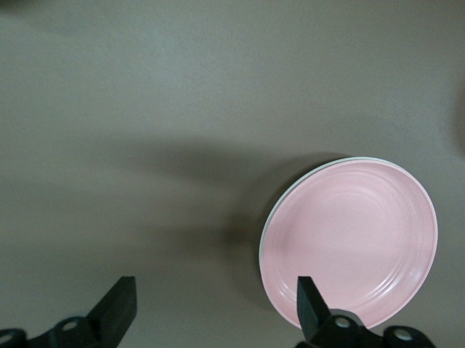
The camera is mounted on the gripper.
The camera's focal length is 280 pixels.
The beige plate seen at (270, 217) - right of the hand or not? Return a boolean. true
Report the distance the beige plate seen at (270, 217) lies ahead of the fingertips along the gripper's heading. Roughly 12.4 cm ahead of the tips.
